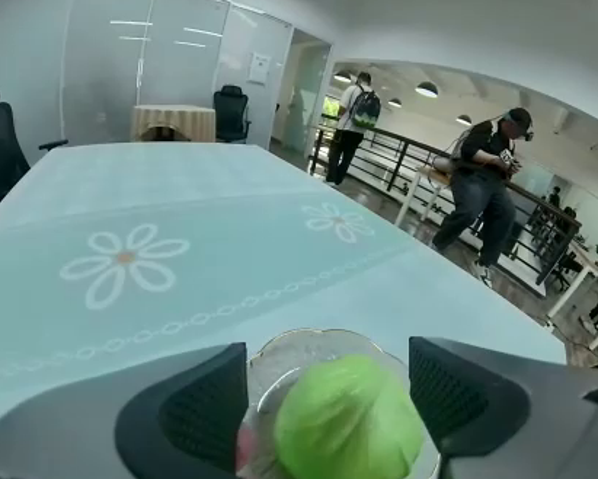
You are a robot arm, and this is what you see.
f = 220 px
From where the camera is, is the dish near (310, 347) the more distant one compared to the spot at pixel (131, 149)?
Nope.

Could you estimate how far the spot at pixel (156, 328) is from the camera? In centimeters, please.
Approximately 17.9 cm.

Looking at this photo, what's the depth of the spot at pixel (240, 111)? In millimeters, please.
Approximately 2883 mm.

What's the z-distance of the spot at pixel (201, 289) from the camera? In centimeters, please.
Approximately 23.1 cm.

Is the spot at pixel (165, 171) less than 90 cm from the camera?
Yep.

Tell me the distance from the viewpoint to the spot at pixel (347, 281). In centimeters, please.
Approximately 29.0 cm.

